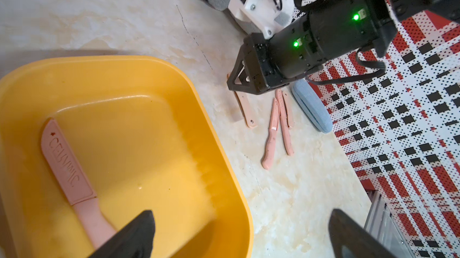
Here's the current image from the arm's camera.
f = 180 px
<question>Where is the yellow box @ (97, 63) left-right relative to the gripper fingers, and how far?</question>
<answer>14.3 centimeters left, approximately.</answer>
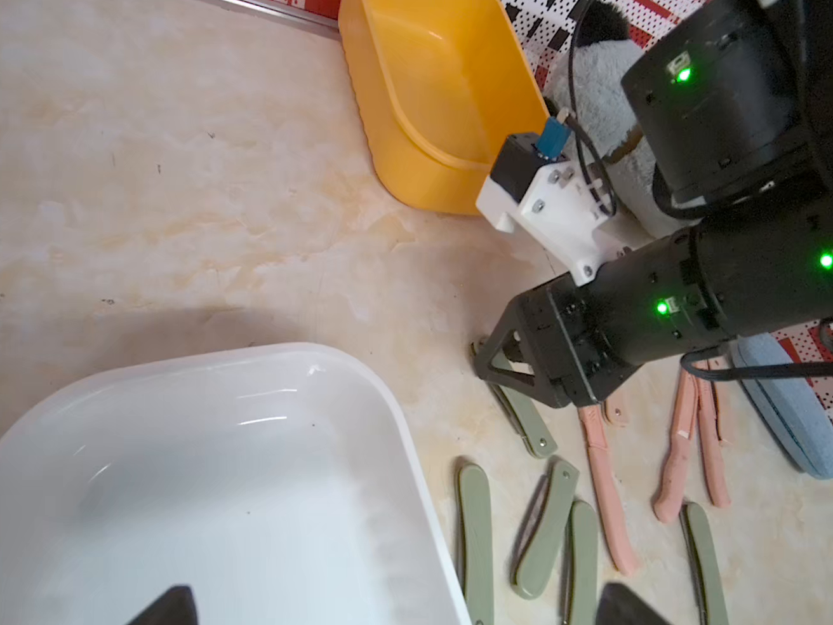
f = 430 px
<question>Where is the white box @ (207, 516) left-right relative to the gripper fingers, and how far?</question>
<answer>9.4 centimeters left, approximately.</answer>
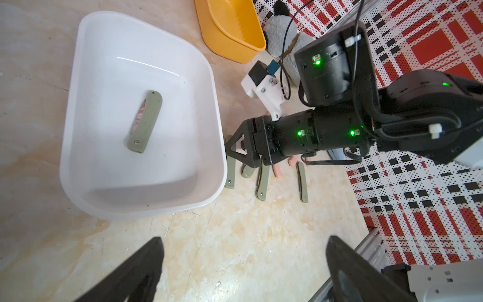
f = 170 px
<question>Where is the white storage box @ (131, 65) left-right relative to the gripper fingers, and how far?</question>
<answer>17.9 centimeters left, approximately.</answer>
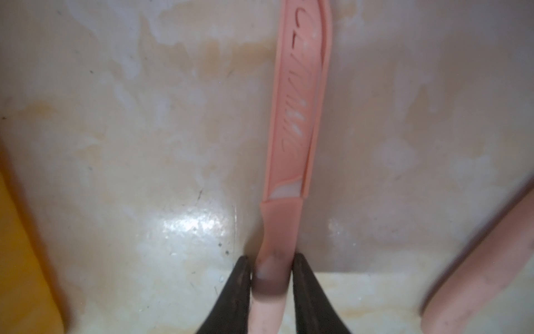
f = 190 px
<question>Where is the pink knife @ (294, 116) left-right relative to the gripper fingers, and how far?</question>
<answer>1.0 centimeters right, approximately.</answer>
